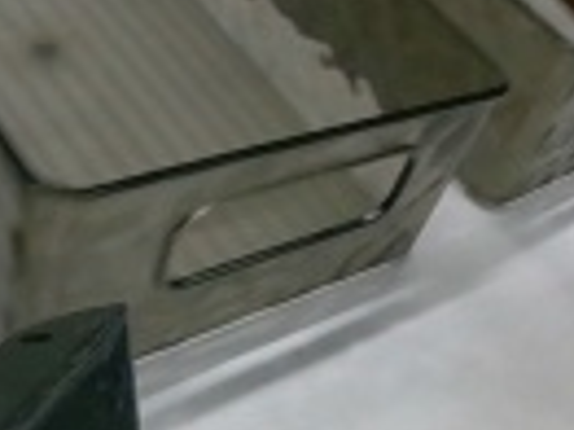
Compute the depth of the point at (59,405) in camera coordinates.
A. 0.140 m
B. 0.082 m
B
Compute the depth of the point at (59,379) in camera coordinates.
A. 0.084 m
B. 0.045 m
A
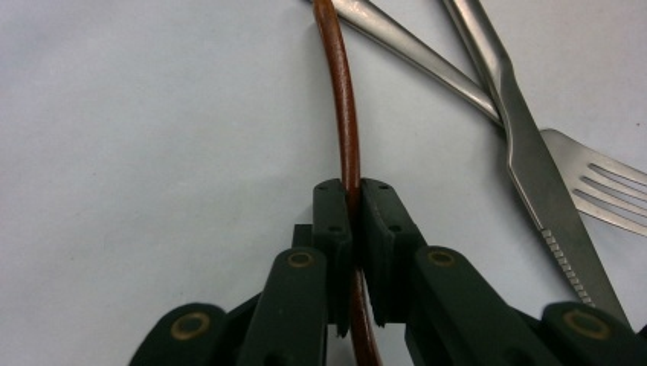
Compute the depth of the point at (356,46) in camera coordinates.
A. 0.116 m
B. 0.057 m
A
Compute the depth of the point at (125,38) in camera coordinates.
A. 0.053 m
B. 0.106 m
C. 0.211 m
B
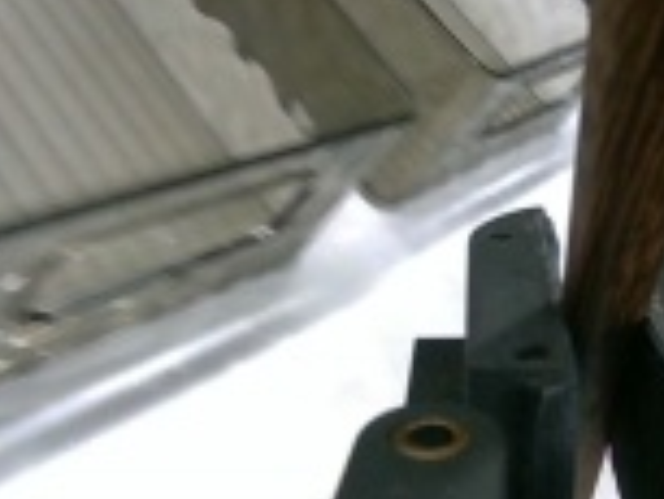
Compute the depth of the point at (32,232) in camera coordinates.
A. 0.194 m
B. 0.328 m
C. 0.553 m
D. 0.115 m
A
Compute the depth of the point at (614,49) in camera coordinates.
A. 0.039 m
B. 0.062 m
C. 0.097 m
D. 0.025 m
B
